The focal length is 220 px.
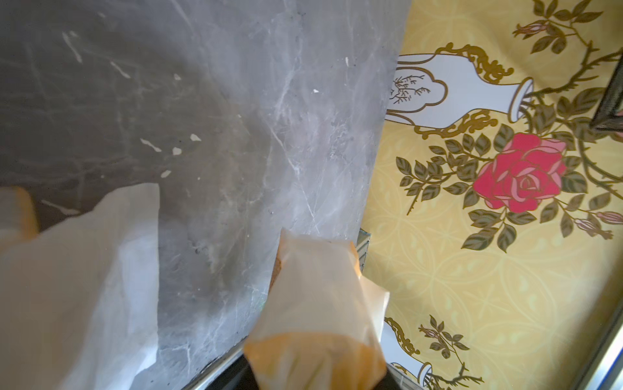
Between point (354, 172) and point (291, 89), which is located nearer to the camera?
point (291, 89)

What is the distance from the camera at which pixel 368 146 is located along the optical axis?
378 mm

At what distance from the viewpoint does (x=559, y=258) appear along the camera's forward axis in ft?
1.16

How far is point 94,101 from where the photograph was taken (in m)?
0.10

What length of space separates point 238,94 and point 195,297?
143 millimetres

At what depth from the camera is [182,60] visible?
118 millimetres

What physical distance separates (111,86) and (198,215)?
79 millimetres

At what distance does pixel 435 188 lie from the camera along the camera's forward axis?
443 mm

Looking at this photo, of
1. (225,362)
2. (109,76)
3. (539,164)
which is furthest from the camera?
(539,164)

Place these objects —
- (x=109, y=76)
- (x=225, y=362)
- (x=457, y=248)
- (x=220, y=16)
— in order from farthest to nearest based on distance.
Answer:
(x=457, y=248) → (x=225, y=362) → (x=220, y=16) → (x=109, y=76)

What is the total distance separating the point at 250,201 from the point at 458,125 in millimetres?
416

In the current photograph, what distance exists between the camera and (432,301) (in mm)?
468

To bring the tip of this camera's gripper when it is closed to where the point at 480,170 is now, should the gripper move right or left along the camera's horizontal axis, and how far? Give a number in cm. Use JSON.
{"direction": "right", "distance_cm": 30.8}

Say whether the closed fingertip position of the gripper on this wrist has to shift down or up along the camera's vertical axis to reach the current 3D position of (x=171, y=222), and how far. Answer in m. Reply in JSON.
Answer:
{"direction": "up", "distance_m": 0.031}

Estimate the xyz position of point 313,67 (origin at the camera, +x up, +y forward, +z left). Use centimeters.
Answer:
(10.9, 20.9, -0.1)

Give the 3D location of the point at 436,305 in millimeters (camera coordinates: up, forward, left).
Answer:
(-234, 465, -265)

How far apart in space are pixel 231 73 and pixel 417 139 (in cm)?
41.0

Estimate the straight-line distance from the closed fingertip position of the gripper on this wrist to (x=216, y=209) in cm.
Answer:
10.2

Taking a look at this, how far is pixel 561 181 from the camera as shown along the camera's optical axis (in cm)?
34.5

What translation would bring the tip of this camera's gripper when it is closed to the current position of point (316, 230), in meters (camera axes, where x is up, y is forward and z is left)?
(-0.003, 0.201, -0.005)

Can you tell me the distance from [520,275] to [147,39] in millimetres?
566

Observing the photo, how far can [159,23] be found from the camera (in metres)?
0.11

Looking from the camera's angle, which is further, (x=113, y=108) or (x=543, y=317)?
(x=543, y=317)

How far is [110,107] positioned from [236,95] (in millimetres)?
69

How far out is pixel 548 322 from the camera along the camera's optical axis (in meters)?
0.37

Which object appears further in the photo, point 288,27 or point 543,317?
point 543,317

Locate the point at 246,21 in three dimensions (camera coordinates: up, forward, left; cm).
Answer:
(10.3, 14.2, 4.3)
